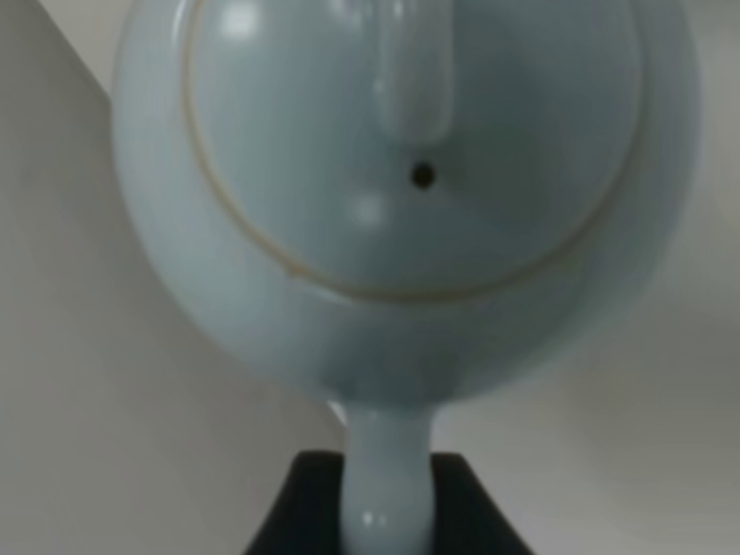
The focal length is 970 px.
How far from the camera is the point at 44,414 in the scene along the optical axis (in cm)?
30.1

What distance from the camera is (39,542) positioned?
0.292m

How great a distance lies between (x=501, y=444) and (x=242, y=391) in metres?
0.102

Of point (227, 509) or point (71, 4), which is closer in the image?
point (71, 4)

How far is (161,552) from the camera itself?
306 mm

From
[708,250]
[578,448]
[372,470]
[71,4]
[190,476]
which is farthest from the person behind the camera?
[190,476]

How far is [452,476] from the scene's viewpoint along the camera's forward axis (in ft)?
0.369

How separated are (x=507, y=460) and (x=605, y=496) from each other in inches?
1.09

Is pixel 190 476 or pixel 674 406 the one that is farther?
pixel 190 476

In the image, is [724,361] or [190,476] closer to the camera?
[724,361]

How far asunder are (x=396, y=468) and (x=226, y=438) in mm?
229

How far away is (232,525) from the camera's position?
316 mm

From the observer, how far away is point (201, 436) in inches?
12.56

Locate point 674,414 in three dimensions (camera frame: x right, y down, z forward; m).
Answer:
(0.069, 0.031, 0.223)

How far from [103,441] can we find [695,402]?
7.07 inches

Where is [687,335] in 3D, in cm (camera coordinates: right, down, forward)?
(6.8, 1.2, 21.1)

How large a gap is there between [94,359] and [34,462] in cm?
3.6

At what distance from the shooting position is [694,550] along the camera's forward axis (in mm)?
239

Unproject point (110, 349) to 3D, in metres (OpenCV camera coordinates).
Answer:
(-0.083, 0.023, 0.314)

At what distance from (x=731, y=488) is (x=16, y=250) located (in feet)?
0.716

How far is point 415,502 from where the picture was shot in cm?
10.1

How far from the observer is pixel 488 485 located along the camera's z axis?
0.274 metres

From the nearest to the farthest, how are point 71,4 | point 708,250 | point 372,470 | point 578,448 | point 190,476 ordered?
point 372,470, point 708,250, point 578,448, point 71,4, point 190,476
